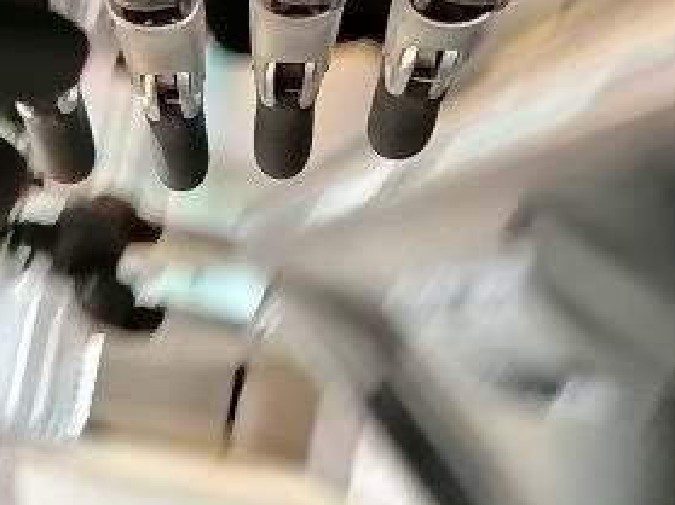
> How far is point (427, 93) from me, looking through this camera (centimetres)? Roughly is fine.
Around 17 cm.
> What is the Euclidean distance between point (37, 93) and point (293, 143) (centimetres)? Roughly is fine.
They're about 14 cm apart.
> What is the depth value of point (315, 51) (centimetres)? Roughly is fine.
Roughly 17 cm from the viewpoint.
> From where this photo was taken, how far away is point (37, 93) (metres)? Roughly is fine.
It's about 0.07 m away.
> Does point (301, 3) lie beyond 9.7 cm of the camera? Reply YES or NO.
YES.
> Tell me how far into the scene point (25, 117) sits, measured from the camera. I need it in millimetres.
It's about 217 mm away.
